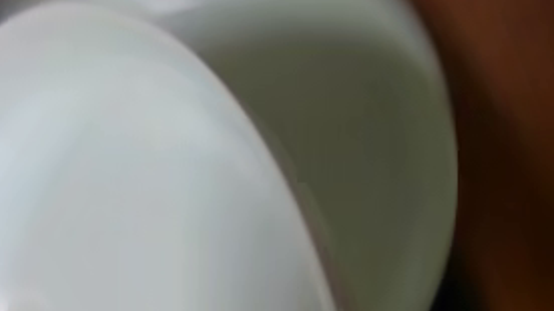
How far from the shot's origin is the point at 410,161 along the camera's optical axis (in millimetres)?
236

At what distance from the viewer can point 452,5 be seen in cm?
25.4

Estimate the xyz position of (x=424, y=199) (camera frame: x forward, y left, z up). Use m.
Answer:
(0.231, -0.054, -0.016)

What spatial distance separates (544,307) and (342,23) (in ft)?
0.422

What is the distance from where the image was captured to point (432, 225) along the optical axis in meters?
0.229

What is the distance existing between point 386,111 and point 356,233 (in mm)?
47

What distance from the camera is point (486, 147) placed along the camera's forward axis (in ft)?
0.777

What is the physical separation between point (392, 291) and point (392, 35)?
9.6 centimetres

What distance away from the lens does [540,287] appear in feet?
0.717

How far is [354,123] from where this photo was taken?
243 millimetres

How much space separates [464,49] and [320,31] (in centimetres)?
5.6

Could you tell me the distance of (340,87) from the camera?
9.70 inches

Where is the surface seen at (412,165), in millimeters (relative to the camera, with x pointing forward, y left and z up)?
(235, -50, -4)

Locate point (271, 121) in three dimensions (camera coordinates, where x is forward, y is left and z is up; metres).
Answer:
(0.247, 0.001, 0.012)

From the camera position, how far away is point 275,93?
25.0 cm

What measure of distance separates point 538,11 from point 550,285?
10.6cm

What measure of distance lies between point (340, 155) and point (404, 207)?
0.100 ft

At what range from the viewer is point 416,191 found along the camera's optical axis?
23.3 centimetres
